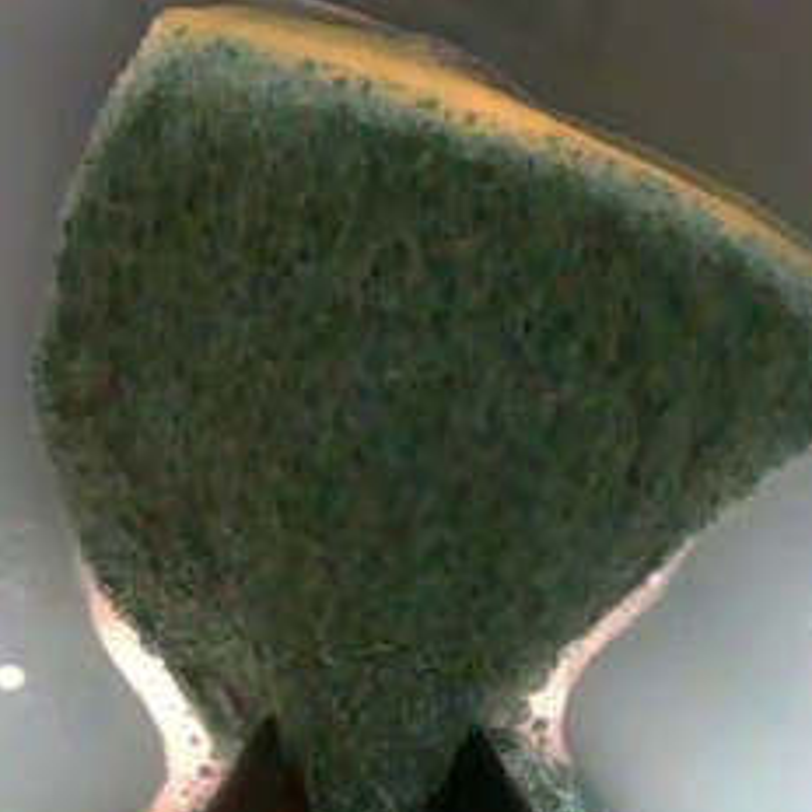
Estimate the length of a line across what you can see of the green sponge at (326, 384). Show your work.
Real size ≈ 5.1 cm
Opposite edges: (87, 161), (586, 628)
Size in the image = √((586 − 87)² + (628 − 161)²) = 683 px
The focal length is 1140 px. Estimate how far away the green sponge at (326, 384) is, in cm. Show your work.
Distance from the camera = focal length × real size ÷ size in the image = 1140 × 5.1 ÷ 683 = 8.5 cm
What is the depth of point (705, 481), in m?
0.09
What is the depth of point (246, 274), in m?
0.08
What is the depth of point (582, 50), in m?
0.09
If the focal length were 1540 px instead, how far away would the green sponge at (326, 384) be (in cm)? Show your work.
Distance from the camera = focal length × real size ÷ size in the image = 1540 × 5.1 ÷ 683 = 11.5 cm
